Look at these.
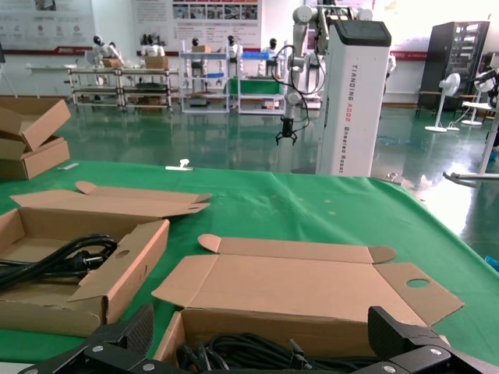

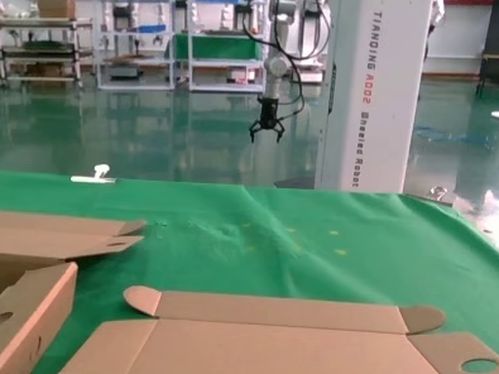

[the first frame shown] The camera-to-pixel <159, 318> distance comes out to 35.4 centimetres.
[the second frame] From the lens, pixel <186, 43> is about 492.5 centimetres away.
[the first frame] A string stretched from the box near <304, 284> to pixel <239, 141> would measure 360.2 centimetres.
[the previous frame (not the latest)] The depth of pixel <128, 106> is 555.0 centimetres.
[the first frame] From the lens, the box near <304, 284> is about 38.1 centimetres away.
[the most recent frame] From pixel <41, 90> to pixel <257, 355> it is 553.8 centimetres.
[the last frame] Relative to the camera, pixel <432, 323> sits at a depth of 48.4 centimetres.
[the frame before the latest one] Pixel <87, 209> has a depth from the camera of 48.7 centimetres.
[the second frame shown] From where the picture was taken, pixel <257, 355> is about 39.7 centimetres away.
